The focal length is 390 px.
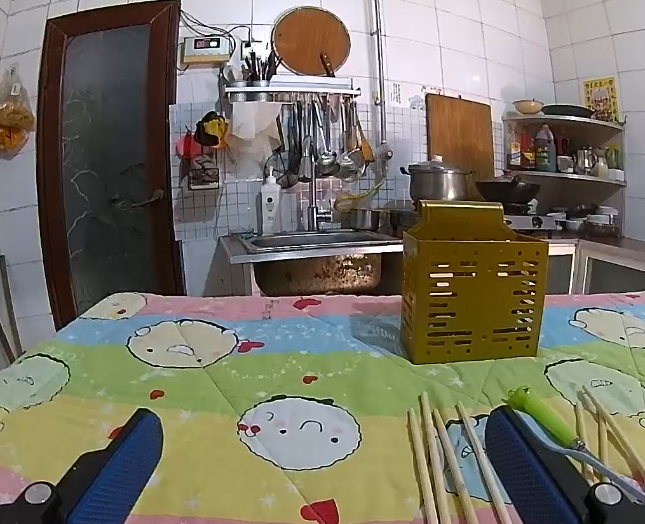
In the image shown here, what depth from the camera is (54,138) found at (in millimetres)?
1378

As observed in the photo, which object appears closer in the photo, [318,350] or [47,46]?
[318,350]

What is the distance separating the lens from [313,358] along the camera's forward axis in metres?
0.402

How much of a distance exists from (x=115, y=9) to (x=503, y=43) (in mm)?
2127

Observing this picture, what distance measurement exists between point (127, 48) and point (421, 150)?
1489 mm

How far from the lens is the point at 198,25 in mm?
1473

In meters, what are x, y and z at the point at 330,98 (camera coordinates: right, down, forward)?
(0.037, -0.741, 1.674)

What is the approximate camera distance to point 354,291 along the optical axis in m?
1.344

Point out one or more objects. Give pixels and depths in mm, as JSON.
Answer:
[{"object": "steel sink", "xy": [316, 254], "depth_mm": 1180}, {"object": "striped cartoon quilt", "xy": [208, 394], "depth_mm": 328}, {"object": "dark door", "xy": [112, 165], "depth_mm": 1494}]

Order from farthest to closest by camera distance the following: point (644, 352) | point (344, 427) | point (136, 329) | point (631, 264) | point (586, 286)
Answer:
point (586, 286) → point (631, 264) → point (136, 329) → point (644, 352) → point (344, 427)

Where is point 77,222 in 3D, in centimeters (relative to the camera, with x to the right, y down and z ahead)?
(-106.7, -19.8, 148.0)

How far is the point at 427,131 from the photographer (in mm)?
1874

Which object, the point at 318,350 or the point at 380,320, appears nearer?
the point at 318,350

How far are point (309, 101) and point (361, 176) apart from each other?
409 millimetres

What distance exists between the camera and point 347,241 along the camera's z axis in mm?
1398

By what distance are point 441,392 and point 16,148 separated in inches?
73.80

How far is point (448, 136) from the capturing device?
74.70 inches

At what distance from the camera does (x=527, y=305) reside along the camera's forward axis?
15.08 inches
